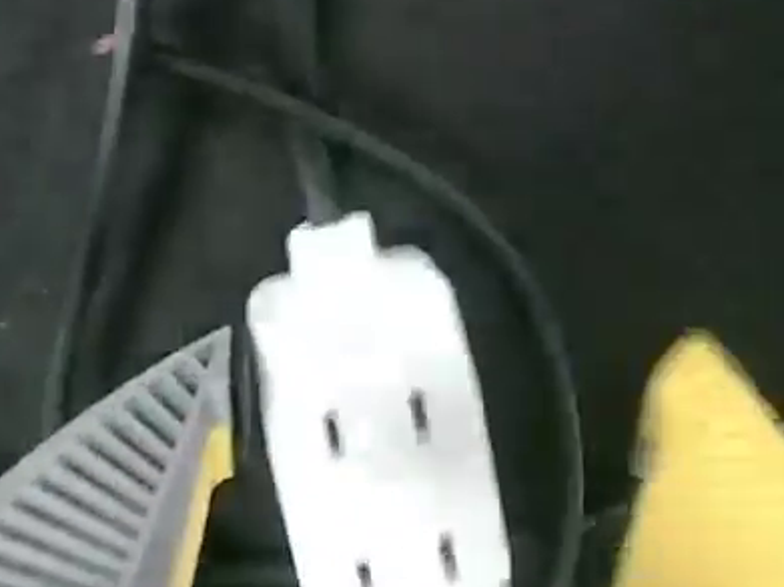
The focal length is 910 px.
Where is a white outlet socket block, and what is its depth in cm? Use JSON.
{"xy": [379, 455], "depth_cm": 12.3}
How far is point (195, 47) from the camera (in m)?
0.120
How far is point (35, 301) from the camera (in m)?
0.128
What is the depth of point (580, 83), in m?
0.126
